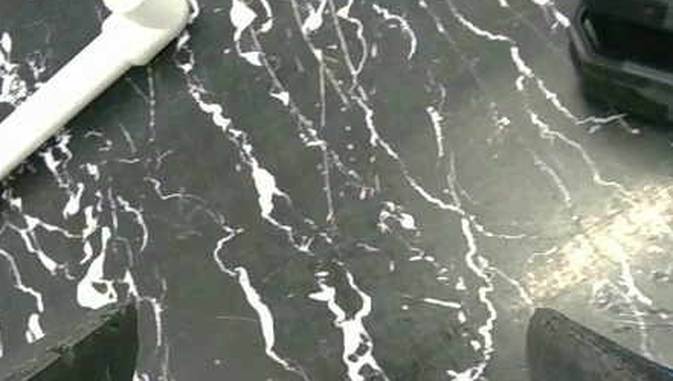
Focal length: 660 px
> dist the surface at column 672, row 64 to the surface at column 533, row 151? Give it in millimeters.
The distance is about 78 millimeters.
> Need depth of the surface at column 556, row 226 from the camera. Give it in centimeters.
Close to 31 centimeters.
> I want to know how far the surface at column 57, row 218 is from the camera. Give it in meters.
Roughly 0.42 meters.
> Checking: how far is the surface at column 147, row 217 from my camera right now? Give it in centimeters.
40 centimeters or so.
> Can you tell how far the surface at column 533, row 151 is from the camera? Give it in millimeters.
Maybe 320 millimeters.
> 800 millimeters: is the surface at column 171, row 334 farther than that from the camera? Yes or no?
no
